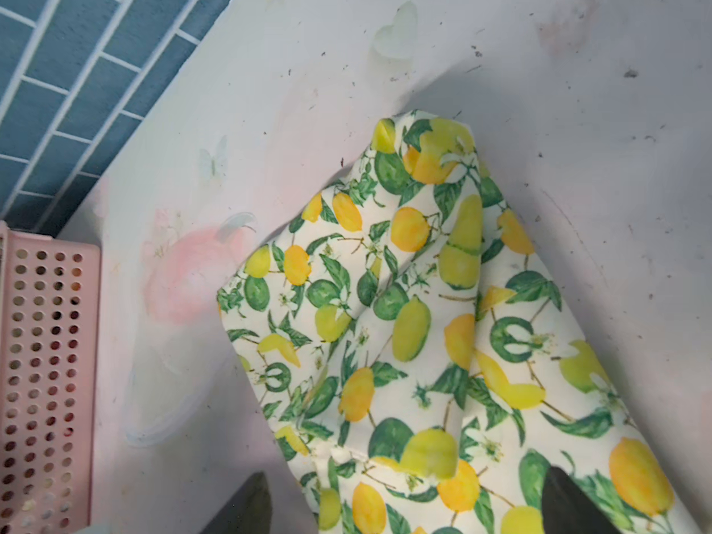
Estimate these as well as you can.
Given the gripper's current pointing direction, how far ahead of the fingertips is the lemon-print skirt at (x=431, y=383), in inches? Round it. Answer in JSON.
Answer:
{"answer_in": 2}
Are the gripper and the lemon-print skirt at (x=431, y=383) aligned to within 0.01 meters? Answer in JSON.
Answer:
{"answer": false}
